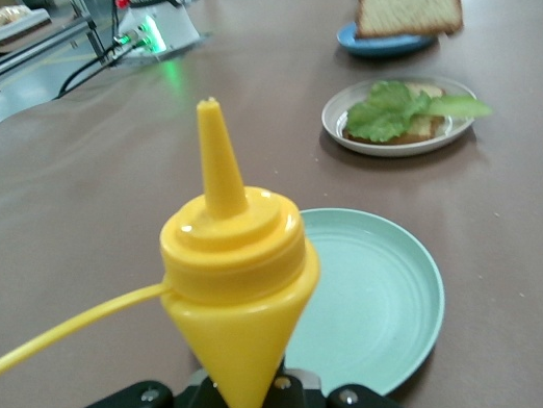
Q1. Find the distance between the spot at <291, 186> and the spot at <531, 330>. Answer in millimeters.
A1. about 282 millimeters

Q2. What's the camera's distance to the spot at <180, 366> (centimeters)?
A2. about 32.2 centimeters

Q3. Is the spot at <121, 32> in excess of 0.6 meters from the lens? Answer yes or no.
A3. yes

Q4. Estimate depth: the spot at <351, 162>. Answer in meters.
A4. about 0.494 meters

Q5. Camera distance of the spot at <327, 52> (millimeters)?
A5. about 816 millimeters

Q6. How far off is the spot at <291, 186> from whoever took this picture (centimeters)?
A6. about 48.1 centimeters

